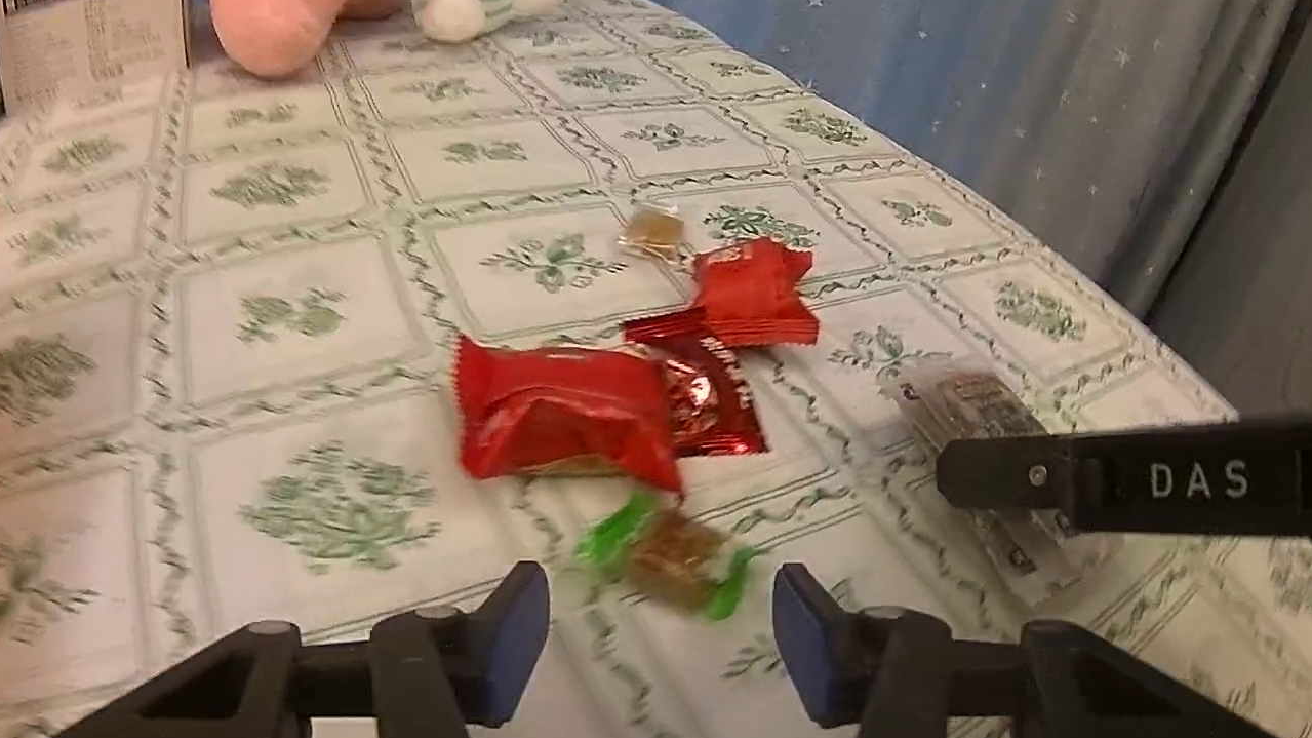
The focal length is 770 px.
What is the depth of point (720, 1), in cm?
77.2
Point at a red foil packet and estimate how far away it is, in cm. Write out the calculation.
Position in the image: (556, 408)
Edge pixels: (459, 405), (671, 422)
Apparent size = sqrt((671 - 459)**2 + (422 - 405)**2) = 213 px
Real size ~ 5.8 cm
Distance = focal length * real size / apparent size = 770 * 5.8 / 213 = 21.0 cm
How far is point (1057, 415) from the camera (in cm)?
27.6
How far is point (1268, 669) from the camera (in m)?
0.19
